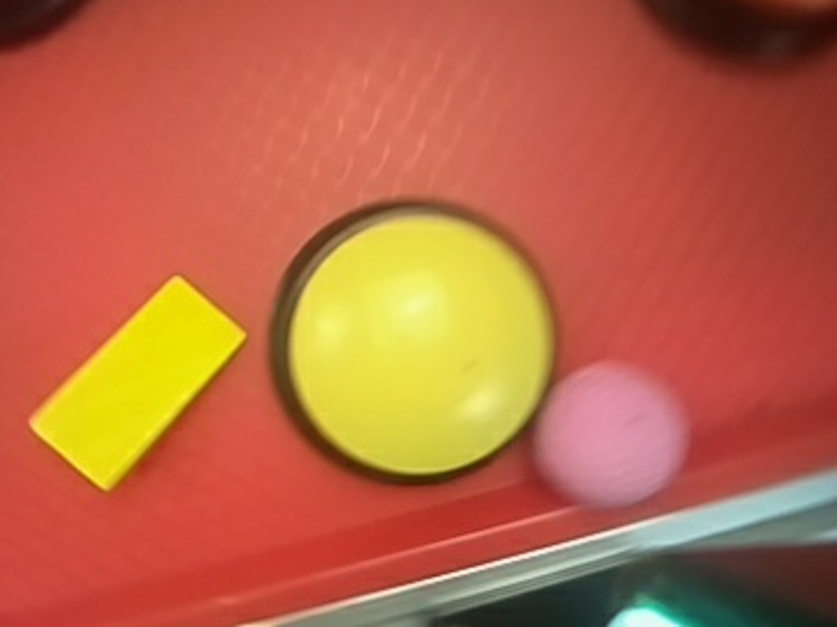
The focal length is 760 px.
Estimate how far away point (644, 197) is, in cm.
23.3
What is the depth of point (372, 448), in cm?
20.8
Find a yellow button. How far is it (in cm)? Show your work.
Location: (418, 343)
Edge pixels: (413, 204), (413, 482)
Apparent size = 482 - 204 = 278 px
Real size: about 7.9 cm
Distance = focal length * real size / apparent size = 760 * 7.9 / 278 = 21.6 cm
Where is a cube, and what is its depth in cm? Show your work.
Location: (140, 381)
Edge pixels: (66, 459), (211, 301)
Apparent size = sqrt((211 - 66)^2 + (459 - 301)^2) = 214 px
Real size: about 6.4 cm
Distance = focal length * real size / apparent size = 760 * 6.4 / 214 = 22.7 cm
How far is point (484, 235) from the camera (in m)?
0.207
